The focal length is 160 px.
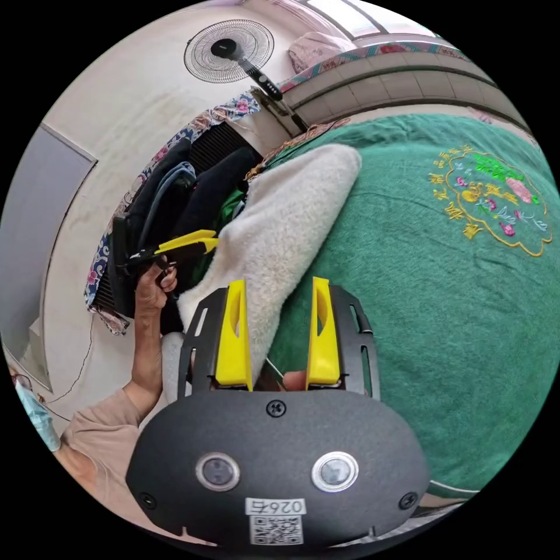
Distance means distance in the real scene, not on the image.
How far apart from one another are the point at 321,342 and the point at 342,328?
0.014m

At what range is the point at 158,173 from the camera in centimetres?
33.2

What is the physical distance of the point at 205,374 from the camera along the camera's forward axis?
0.059 meters

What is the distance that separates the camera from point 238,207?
0.494 meters

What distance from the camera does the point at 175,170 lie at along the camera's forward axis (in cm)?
35.0

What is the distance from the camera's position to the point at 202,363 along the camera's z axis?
0.209 ft

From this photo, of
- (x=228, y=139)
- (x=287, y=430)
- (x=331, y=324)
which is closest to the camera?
(x=287, y=430)

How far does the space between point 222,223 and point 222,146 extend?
820mm

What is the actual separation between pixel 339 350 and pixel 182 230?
489 mm

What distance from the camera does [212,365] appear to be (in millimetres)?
63

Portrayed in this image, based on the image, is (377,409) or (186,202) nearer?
(377,409)

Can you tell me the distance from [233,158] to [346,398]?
660 millimetres

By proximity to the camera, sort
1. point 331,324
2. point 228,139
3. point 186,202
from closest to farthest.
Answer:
point 331,324
point 186,202
point 228,139

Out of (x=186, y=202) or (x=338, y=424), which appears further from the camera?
(x=186, y=202)

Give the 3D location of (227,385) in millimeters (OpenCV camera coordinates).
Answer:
(-23, 43, 59)

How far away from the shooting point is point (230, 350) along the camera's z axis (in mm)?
70

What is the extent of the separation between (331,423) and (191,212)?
52.6 centimetres

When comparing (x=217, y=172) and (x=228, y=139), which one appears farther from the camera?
(x=228, y=139)

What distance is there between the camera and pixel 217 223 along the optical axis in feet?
1.594

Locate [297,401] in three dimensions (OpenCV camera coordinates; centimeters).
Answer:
(0.5, 3.9, 4.6)

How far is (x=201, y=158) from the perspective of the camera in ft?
2.562

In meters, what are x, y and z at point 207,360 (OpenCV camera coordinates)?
(-0.034, 0.035, 0.065)

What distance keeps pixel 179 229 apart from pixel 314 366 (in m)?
0.490
